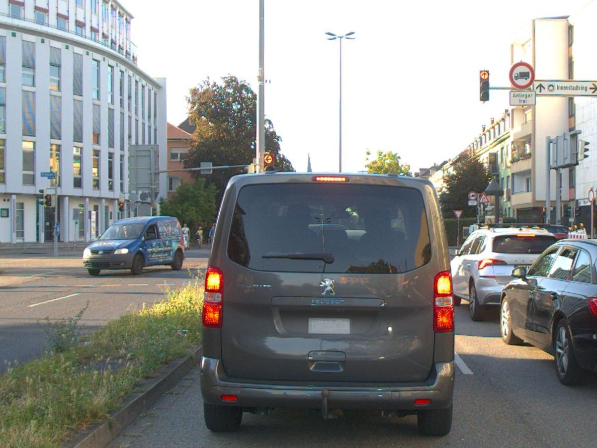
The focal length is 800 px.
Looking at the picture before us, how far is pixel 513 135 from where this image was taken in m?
71.2

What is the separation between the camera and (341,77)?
56.2m

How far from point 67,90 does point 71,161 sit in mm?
5394

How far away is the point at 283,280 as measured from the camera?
18.1 ft

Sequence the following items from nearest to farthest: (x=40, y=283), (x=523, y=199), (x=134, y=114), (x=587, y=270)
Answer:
(x=587, y=270) → (x=40, y=283) → (x=523, y=199) → (x=134, y=114)

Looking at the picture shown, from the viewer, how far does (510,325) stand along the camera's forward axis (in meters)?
10.7

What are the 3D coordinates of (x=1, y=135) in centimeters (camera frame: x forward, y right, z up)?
(6091, -2177, 618)

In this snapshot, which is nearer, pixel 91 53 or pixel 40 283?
pixel 40 283

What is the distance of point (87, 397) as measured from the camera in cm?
585

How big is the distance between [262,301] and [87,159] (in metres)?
64.8

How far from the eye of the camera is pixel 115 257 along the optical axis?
85.0 feet

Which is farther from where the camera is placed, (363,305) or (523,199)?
(523,199)

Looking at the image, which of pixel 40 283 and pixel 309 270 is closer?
pixel 309 270

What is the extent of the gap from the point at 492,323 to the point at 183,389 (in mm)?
6704

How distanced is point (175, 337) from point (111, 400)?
11.0 ft

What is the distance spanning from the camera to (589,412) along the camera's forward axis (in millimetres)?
6693

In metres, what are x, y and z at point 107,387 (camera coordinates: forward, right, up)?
(6.71, -1.56, -1.28)

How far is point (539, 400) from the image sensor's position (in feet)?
23.4

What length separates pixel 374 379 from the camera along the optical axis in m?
5.44

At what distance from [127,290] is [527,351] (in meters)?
12.7

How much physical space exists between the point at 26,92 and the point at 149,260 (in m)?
40.3

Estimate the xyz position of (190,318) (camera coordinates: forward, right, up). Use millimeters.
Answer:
(10563, -1390, -1168)

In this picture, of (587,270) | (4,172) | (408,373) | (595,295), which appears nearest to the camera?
(408,373)
